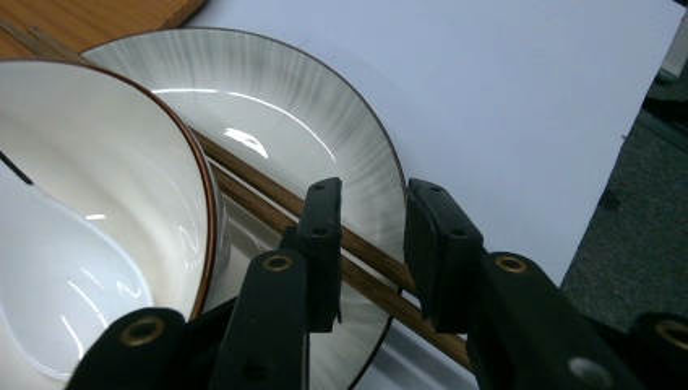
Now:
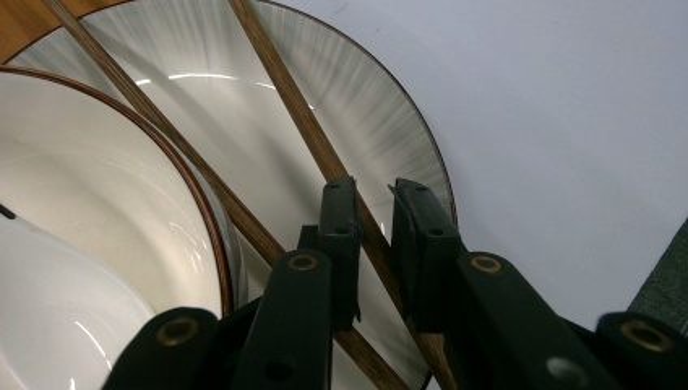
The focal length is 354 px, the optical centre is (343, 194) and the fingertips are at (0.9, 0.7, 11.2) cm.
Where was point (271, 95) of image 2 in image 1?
[246, 104]
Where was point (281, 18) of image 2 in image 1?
[253, 44]
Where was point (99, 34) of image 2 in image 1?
[102, 60]
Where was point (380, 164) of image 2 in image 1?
[348, 171]
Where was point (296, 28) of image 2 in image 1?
[265, 51]
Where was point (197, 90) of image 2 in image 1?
[182, 102]
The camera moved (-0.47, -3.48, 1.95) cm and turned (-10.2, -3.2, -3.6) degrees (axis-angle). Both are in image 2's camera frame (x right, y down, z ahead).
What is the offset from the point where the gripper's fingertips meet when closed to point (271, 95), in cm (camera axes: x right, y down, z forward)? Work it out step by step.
In image 1: (246, 104)
Lens distortion: small
With the camera's turn undone = (246, 104) rotated by (10.2, 3.2, 3.6) degrees = (270, 29)
Parallax in y = 29 − 95 = -66 px
Pixels from centre = 29 − 194 = -165 px
Depth = (focal length × move down − pixels from centre × move ahead) ÷ parallax = (354 × (-3.48) − (-165) × 1.95) ÷ (-66) = (-1231.92 − (-321.75)) ÷ (-66) = -910.17 ÷ (-66) = 13.8 cm
Right of the camera = (x − centre x) × depth ÷ focal length = (271 − 343) × 13.8 ÷ 354 = -2.8 cm
Down from the camera = (y − centre y) × depth ÷ focal length = (95 − 194) × 13.8 ÷ 354 = -3.9 cm
From the fingertips = (right, down, depth) − fingertips = (-2.8, -3.9, 13.8) − (0.9, 0.7, 11.2) = (-3.7, -4.6, 2.6) cm
Would the fingertips close on that exact spot? no
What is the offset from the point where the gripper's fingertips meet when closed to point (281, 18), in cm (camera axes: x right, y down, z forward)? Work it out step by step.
In image 1: (253, 44)
Lens distortion: small
With the camera's turn undone = (253, 44) rotated by (10.2, 3.2, 3.6) degrees = (278, -40)
Parallax in y = -40 − 18 = -58 px
Pixels from centre = -40 − 194 = -234 px
Depth = (focal length × move down − pixels from centre × move ahead) ÷ parallax = (354 × (-3.48) − (-234) × 1.95) ÷ (-58) = (-1231.92 − (-456.3)) ÷ (-58) = -775.62 ÷ (-58) = 13.4 cm
Right of the camera = (x − centre x) × depth ÷ focal length = (281 − 343) × 13.4 ÷ 354 = -2.3 cm
Down from the camera = (y − centre y) × depth ÷ focal length = (18 − 194) × 13.4 ÷ 354 = -6.7 cm
From the fingertips = (right, down, depth) − fingertips = (-2.3, -6.7, 13.4) − (0.9, 0.7, 11.2) = (-3.2, -7.4, 2.2) cm
Would the fingertips close on that exact spot? no
